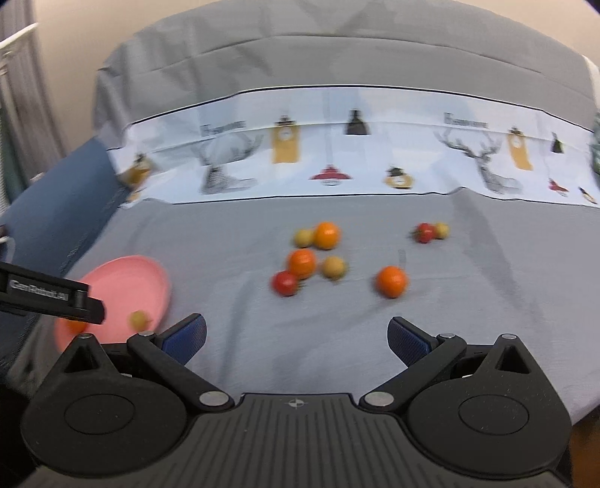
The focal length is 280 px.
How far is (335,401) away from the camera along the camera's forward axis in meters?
0.057

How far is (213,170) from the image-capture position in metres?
0.580

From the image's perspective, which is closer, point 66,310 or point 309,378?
point 66,310

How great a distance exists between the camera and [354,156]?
1.873 feet

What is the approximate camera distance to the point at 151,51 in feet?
1.581

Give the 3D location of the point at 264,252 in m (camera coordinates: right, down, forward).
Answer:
(-0.049, 0.000, 0.401)

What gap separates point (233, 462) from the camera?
3.8 centimetres

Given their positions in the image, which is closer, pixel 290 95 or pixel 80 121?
pixel 290 95

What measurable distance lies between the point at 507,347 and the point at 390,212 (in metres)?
0.394

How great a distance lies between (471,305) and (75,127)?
1262mm

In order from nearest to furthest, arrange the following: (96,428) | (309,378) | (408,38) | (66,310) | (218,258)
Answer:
1. (96,428)
2. (66,310)
3. (309,378)
4. (218,258)
5. (408,38)

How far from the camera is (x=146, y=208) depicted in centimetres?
51.4

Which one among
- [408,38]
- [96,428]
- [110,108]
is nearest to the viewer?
[96,428]

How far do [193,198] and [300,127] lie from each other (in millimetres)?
280

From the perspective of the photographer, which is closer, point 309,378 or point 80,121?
point 309,378

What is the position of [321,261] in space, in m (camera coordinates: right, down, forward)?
(0.032, 0.013, 0.377)

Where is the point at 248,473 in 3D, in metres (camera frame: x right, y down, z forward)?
(-0.008, 0.037, 0.036)

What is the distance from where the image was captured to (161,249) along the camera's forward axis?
0.426m

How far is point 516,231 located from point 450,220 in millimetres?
130

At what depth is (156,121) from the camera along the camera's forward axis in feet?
1.830

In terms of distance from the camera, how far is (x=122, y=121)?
52.0cm

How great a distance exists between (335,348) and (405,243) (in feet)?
0.651

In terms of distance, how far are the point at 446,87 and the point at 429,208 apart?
14.04 inches
